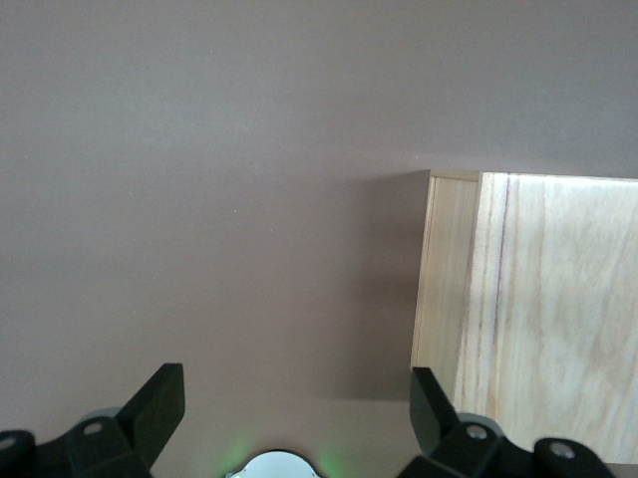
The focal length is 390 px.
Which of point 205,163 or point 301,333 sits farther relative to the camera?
point 301,333

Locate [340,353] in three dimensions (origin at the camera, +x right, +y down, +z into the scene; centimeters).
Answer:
(3.1, 18.9, 66.2)

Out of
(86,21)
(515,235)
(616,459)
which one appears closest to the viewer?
(515,235)

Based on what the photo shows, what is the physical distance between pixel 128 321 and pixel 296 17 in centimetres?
55.4

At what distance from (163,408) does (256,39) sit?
56.5 cm

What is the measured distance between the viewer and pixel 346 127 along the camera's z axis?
592 mm

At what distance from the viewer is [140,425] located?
11.6cm

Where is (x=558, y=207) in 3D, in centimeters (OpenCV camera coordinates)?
(25.1, -3.8, 40.7)

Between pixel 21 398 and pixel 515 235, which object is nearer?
pixel 515 235

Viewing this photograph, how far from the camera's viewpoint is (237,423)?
27.08 inches

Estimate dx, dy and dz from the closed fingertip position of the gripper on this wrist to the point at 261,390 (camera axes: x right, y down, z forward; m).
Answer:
(-0.096, 0.197, 0.511)

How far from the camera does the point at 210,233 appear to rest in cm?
62.3

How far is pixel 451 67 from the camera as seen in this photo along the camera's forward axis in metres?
0.575

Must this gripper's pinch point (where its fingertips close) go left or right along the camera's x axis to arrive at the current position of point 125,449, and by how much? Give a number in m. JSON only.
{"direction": "left", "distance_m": 0.040}

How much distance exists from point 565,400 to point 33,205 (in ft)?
2.641

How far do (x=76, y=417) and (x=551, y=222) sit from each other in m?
0.811

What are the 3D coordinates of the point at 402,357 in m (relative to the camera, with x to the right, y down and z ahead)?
(0.138, 0.196, 0.664)

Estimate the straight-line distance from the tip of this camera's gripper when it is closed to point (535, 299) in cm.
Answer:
36.0

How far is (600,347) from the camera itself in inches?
17.17

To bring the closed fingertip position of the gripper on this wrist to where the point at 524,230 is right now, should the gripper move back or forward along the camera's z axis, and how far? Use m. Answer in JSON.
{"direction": "forward", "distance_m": 0.247}

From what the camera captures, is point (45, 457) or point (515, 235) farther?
point (515, 235)

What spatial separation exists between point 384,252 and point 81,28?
0.567m

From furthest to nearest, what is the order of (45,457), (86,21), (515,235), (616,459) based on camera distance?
(86,21)
(616,459)
(515,235)
(45,457)

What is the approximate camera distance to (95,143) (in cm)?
59.5

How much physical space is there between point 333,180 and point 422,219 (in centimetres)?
15.5

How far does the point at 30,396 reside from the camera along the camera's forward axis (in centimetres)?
67.7

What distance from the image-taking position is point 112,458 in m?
0.087
